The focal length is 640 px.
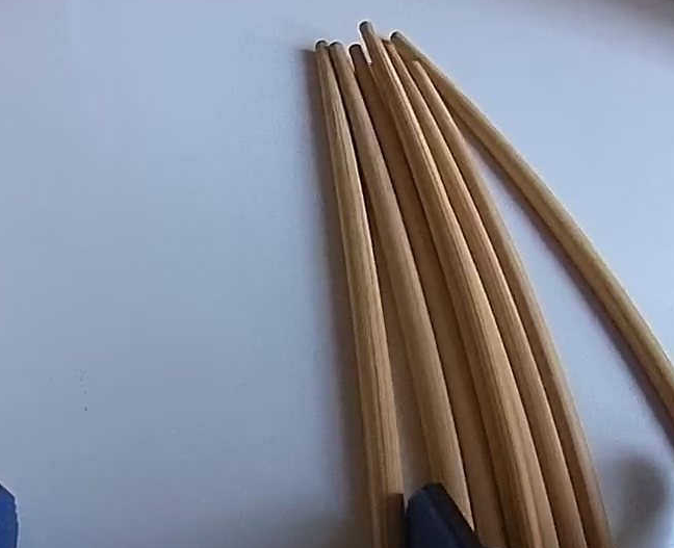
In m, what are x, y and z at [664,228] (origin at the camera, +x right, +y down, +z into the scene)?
(0.105, -0.016, 0.184)

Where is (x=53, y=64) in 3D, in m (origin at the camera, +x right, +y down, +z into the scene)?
(-0.085, -0.067, 0.176)

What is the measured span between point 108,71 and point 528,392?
0.481 ft

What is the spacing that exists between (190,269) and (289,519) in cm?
6.1

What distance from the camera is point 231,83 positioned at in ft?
0.593

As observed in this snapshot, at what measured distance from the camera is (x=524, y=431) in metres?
0.132

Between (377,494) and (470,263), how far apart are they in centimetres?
5.9

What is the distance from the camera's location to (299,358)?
13.8cm

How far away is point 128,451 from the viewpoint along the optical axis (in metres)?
0.120

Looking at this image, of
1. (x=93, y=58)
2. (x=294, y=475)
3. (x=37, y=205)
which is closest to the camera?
(x=294, y=475)

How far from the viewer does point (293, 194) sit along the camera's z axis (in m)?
0.161

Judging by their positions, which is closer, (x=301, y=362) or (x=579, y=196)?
(x=301, y=362)

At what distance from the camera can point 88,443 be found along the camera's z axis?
0.119 metres

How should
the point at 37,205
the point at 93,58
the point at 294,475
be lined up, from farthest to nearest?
1. the point at 93,58
2. the point at 37,205
3. the point at 294,475

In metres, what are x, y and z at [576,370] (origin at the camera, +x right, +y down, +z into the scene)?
(0.060, 0.023, 0.150)

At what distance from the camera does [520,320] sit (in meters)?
0.148

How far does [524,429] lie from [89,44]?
0.167m

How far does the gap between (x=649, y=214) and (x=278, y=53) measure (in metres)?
0.127

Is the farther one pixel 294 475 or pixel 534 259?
pixel 534 259

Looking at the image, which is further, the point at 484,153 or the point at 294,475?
the point at 484,153

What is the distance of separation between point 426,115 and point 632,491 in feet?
0.374

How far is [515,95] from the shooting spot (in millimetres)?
202

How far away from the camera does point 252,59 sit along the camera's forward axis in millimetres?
188
